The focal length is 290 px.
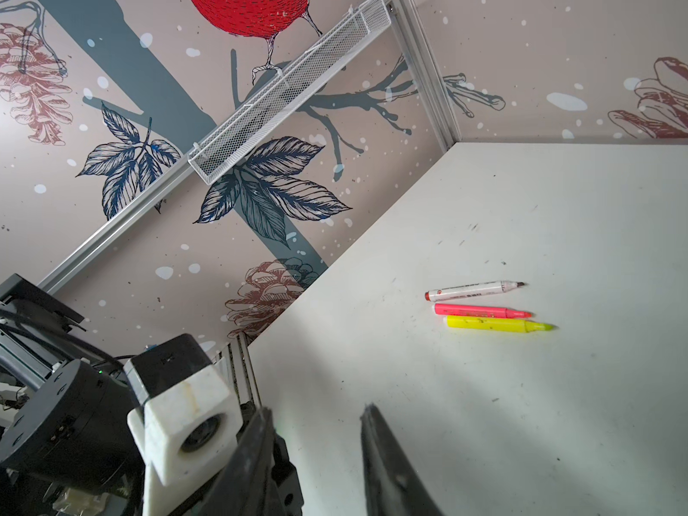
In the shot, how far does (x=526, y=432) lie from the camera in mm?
315

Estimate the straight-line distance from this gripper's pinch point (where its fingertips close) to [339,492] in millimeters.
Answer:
353

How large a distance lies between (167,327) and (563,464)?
70.9 cm

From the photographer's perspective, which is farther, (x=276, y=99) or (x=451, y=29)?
(x=451, y=29)

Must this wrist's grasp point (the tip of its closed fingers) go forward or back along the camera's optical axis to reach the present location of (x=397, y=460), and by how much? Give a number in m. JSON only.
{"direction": "back", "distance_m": 0.022}

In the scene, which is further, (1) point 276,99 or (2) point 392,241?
(2) point 392,241

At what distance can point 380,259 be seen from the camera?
618 millimetres

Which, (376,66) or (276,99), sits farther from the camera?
(376,66)

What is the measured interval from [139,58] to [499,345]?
0.71m

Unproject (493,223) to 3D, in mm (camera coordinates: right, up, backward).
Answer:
(251, 55, -518)

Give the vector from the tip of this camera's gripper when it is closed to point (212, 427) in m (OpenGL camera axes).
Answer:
(-0.046, -0.019, -0.025)

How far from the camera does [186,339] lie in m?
0.14

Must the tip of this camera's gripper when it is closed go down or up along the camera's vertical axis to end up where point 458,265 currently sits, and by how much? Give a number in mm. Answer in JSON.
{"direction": "up", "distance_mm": 38}

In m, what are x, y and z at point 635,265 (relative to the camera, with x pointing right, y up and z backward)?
(0.332, -0.007, -0.367)

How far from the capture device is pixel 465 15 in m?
0.57

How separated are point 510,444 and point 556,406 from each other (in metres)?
0.06

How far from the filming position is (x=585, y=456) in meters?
0.28

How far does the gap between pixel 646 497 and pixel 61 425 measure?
1.365ft

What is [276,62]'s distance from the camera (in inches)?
22.86

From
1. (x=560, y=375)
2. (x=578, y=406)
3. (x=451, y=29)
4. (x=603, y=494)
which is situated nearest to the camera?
(x=603, y=494)

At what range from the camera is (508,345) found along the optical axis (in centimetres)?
37.9

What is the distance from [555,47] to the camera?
1.667 ft

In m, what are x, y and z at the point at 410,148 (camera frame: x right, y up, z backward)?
(0.170, 0.271, -0.781)

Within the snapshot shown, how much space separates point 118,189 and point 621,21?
84.2 centimetres

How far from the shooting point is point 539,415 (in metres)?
0.32

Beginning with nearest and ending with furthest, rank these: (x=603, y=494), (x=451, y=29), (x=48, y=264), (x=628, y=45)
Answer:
(x=603, y=494) < (x=628, y=45) < (x=48, y=264) < (x=451, y=29)

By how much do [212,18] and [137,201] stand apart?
0.35 m
